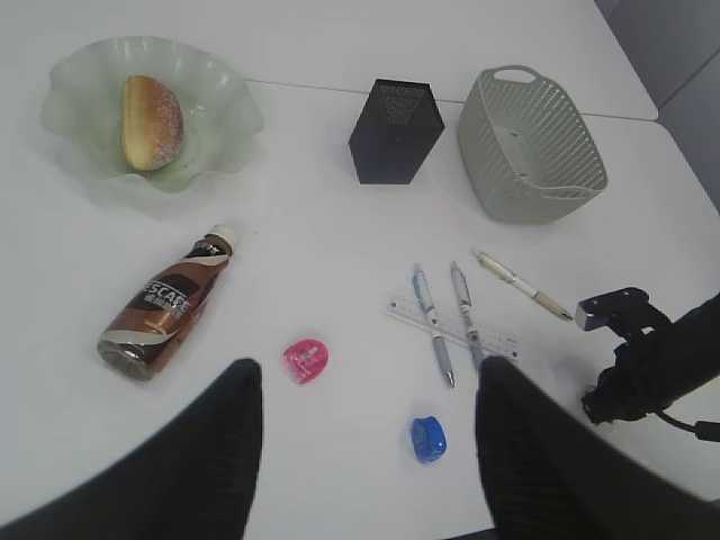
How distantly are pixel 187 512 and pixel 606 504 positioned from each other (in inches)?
2.10

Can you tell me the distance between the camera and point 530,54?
97.7 centimetres

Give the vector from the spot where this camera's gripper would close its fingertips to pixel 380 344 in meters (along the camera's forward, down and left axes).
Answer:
(0.467, 0.067, -0.019)

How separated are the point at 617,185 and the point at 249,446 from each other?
2.868ft

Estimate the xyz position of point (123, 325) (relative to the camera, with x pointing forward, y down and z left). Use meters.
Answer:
(0.462, 0.061, 0.197)

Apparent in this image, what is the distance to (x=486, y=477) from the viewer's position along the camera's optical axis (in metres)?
0.11

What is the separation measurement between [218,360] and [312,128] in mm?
336

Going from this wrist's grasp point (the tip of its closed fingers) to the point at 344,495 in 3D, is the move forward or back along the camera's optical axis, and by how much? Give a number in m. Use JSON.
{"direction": "forward", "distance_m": 0.378}

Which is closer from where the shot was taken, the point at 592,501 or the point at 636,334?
the point at 592,501

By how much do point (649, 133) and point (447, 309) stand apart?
584mm

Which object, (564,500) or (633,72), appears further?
(633,72)

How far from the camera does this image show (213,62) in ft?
2.15

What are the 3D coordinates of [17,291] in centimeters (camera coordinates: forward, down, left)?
(50.0, 3.6, 30.8)

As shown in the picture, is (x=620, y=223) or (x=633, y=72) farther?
(x=633, y=72)

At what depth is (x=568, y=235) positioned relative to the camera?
0.77 metres

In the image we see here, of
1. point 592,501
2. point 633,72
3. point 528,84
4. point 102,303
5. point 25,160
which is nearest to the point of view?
point 592,501

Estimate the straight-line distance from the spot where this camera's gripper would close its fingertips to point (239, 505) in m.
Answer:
0.03

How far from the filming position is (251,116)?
629mm

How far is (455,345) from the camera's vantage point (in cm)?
61.8

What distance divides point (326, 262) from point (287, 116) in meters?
0.22

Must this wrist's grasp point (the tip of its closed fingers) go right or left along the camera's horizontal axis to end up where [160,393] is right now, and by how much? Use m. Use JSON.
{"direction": "left", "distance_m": 0.180}

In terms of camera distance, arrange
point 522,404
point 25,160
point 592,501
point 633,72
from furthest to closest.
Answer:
1. point 633,72
2. point 25,160
3. point 522,404
4. point 592,501

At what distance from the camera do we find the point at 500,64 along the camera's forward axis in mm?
931

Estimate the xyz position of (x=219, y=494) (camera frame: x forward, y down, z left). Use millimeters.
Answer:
(90, 39, 23)

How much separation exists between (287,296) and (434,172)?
0.29 metres

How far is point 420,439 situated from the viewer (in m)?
0.53

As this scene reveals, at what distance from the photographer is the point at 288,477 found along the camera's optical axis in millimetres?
491
